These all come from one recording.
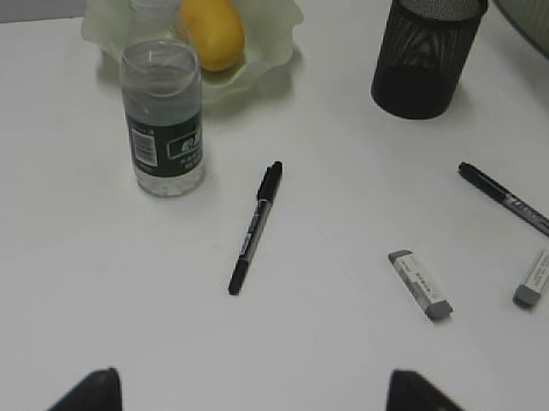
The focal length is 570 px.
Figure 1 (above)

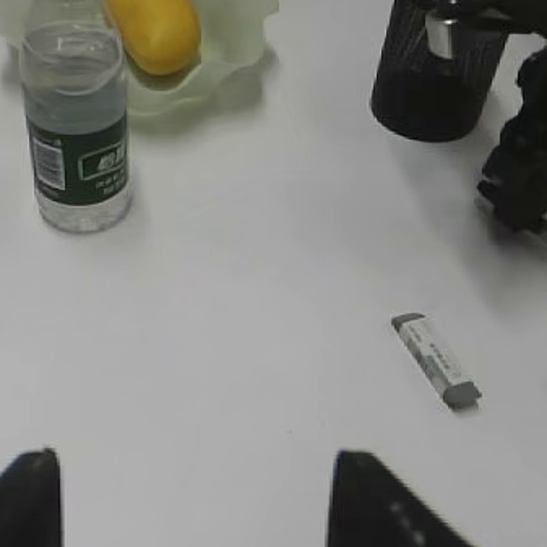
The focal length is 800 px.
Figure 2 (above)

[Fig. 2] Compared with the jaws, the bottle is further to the left in the image.
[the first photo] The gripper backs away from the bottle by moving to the right.
